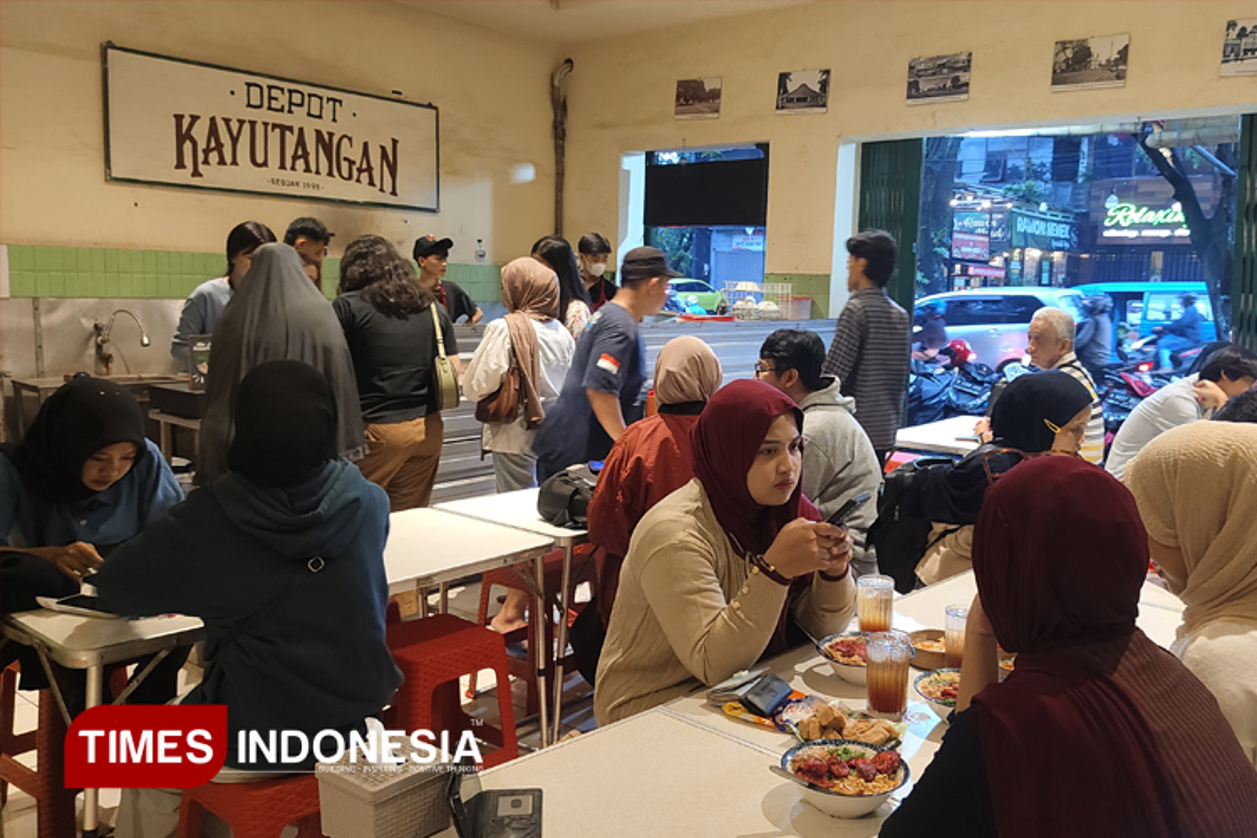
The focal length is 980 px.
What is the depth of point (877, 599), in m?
2.158
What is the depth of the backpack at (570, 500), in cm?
322.9
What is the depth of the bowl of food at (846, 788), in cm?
149.1
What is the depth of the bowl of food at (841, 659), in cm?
201.2
